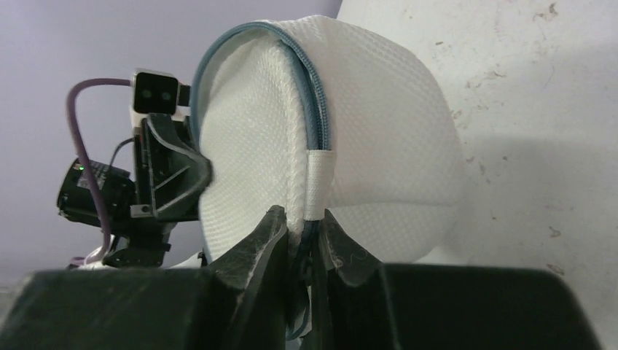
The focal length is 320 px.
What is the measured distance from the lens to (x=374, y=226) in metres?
0.162

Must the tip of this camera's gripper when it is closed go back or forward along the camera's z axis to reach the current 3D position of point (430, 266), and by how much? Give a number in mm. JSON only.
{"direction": "back", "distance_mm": 115}

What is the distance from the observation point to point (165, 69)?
66.4cm

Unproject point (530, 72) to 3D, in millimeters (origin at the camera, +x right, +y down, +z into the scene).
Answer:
(186, -85, 260)

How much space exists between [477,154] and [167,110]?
1.007 feet

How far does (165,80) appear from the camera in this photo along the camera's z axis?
12.57 inches

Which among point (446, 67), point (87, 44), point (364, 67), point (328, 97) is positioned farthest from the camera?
point (87, 44)

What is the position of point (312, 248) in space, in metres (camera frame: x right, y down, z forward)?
(0.002, 0.028, 0.119)

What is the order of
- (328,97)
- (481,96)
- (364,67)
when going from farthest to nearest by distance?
(481,96) → (364,67) → (328,97)

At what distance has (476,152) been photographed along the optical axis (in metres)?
0.284

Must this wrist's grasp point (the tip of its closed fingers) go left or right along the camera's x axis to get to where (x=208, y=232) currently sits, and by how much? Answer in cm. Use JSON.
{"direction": "left", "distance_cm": 6.6}

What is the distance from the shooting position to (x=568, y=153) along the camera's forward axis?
217 millimetres

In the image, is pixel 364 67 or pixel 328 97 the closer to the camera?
pixel 328 97

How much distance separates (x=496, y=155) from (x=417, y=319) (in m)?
0.281

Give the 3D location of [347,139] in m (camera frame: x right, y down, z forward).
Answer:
(0.019, -0.016, 0.148)

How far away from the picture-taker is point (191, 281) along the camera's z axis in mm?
33

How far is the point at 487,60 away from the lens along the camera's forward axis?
11.94 inches

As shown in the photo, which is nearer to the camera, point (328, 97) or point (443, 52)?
point (328, 97)

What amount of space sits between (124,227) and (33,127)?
17.85 inches

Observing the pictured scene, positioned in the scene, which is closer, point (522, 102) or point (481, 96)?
point (522, 102)

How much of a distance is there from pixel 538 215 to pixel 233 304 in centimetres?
24.9

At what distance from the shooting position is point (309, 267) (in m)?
0.124

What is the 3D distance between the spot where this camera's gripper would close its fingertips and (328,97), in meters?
0.055

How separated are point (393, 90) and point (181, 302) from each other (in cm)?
15.5

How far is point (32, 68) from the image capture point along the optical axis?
59.0 cm

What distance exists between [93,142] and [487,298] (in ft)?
2.525

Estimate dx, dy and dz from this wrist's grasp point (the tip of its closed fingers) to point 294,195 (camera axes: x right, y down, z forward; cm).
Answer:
(-0.2, -1.0, -2.7)
